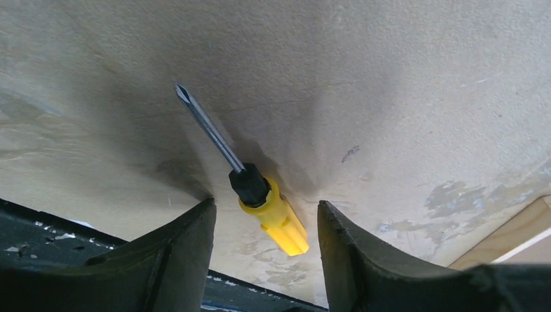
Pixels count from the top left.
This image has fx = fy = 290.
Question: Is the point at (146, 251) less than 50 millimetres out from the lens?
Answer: no

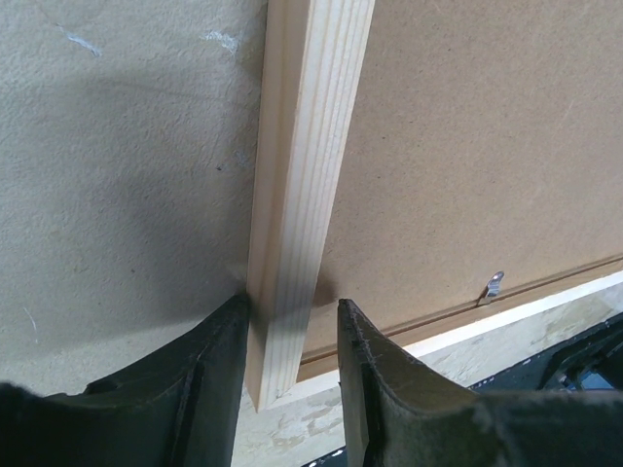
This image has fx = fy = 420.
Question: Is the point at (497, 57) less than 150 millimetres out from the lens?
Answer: yes

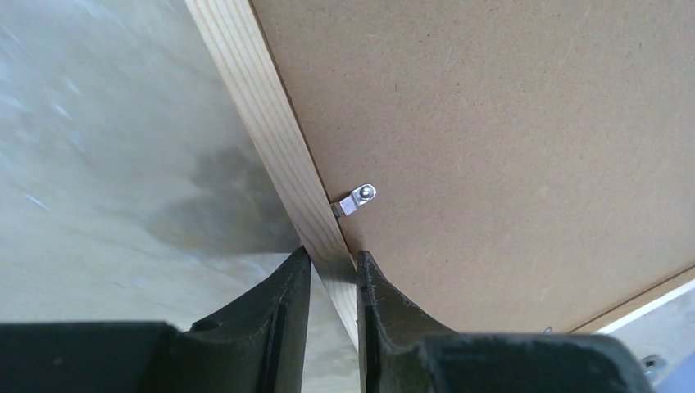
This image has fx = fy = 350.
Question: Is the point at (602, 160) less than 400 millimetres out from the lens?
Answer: yes

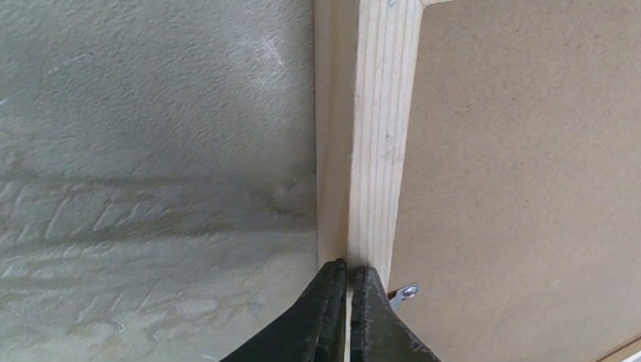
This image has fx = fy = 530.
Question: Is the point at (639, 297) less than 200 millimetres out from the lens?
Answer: no

